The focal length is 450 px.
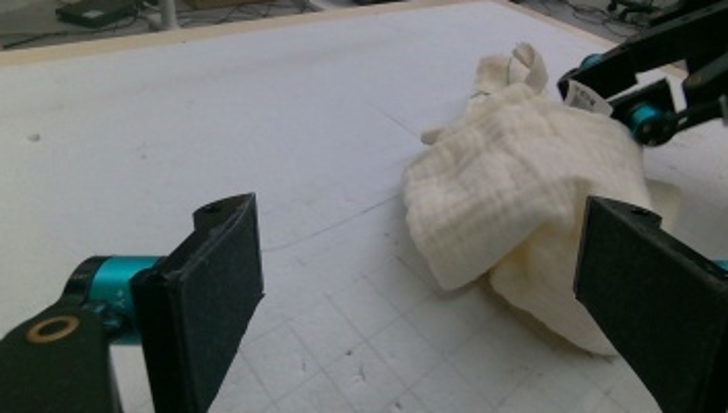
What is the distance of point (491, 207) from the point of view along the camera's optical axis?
169 mm

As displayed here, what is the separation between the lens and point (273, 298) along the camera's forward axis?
0.18 meters

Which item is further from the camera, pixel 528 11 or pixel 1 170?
pixel 528 11

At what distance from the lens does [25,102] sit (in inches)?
10.43

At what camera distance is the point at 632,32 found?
280.8cm

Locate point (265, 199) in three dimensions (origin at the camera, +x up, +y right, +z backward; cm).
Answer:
(0.4, -4.9, -22.5)

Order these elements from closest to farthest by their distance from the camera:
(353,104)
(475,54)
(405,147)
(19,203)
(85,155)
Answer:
1. (19,203)
2. (85,155)
3. (405,147)
4. (353,104)
5. (475,54)

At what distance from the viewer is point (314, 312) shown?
178 mm

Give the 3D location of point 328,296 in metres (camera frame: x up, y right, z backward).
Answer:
(-0.037, -0.014, -0.186)

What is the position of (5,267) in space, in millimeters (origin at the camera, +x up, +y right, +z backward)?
(-24, -140, -177)

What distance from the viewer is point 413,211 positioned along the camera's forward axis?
191 mm

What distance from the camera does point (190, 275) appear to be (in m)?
0.07

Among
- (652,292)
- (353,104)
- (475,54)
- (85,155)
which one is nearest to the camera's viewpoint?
(652,292)

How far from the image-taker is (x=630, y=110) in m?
0.20

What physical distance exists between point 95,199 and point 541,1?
345.0cm

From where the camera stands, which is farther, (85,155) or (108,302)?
(85,155)

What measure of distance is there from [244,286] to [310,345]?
84 millimetres

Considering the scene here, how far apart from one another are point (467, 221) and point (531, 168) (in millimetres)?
32

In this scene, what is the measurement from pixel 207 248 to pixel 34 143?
0.724 ft

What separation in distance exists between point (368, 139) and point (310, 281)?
0.12 metres

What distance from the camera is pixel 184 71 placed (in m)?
0.32

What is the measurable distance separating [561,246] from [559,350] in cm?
4.6
